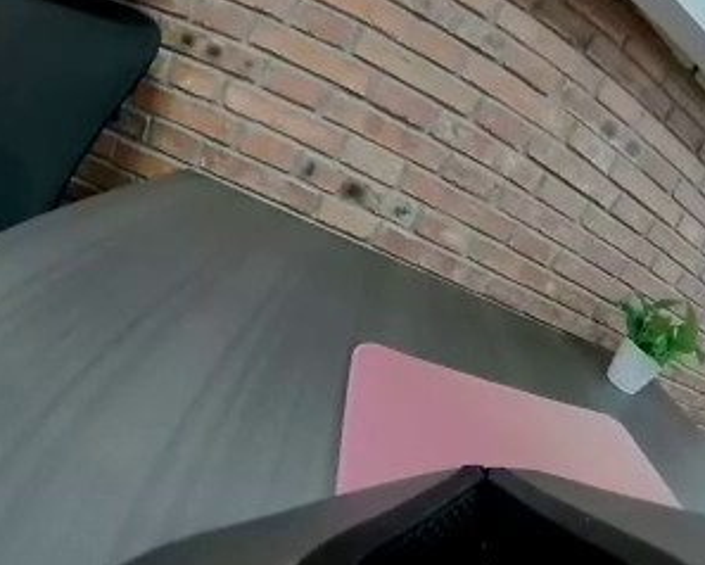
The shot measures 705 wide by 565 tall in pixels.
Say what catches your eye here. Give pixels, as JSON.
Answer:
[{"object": "black office chair", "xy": [17, 81]}]

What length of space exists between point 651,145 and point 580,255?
0.294 meters

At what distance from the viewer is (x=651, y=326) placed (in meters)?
0.532

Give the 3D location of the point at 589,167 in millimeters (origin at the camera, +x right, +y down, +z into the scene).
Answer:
(460, -246, 593)

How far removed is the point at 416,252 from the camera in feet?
2.331

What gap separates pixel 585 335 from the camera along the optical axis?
29.01 inches

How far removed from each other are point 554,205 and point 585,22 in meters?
0.374

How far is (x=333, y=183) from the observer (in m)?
0.682

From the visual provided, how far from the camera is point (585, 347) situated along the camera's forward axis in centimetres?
69.9

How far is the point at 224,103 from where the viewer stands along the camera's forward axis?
0.652 m

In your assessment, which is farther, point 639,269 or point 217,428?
point 639,269

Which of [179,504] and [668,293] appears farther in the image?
[668,293]

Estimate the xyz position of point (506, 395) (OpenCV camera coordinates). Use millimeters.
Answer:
(191, 148, 415)

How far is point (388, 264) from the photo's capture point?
26.42 inches

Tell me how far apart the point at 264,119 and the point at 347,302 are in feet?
1.291

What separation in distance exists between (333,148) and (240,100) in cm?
19.3

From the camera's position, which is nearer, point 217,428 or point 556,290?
point 217,428

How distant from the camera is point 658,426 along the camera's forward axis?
469 millimetres
